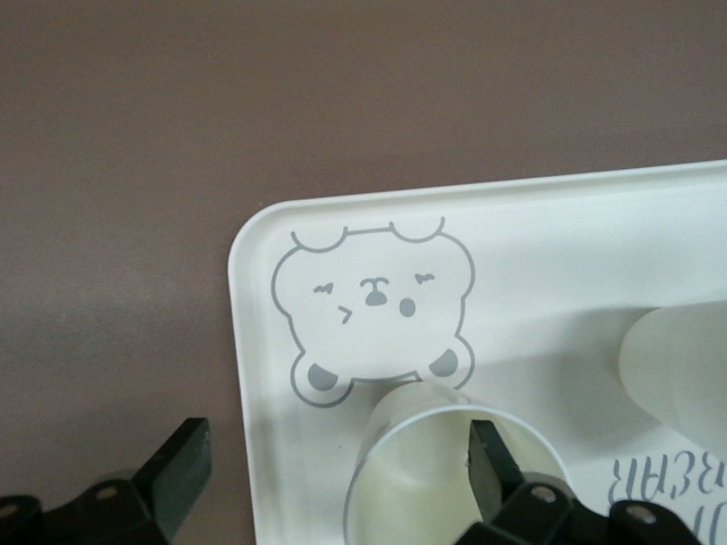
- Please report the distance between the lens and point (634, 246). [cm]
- About 23.0 cm
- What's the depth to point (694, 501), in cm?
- About 23.0 cm
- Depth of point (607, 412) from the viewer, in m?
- About 0.228 m
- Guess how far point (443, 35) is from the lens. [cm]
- About 23.2 cm
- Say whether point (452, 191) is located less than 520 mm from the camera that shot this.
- Yes
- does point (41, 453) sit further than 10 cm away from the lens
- Yes
